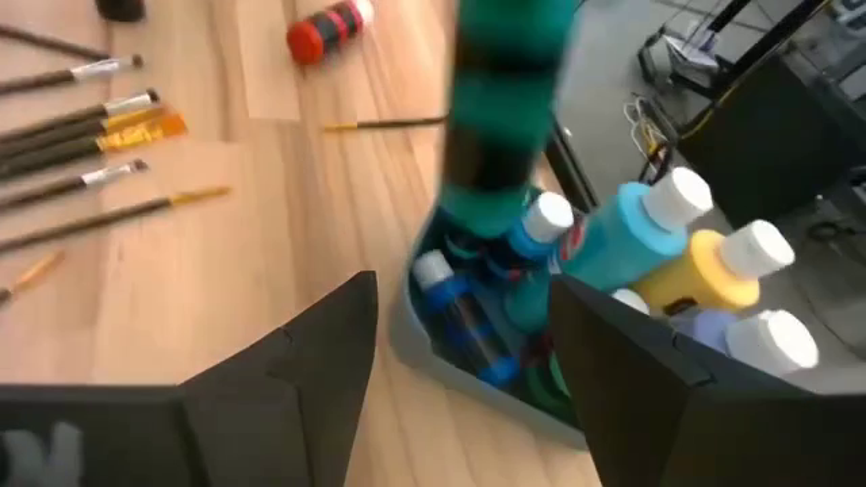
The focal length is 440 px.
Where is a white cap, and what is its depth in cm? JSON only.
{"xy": [678, 200], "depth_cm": 21.9}
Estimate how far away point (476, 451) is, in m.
0.283
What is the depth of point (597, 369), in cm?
8.2
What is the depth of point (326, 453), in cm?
7.1
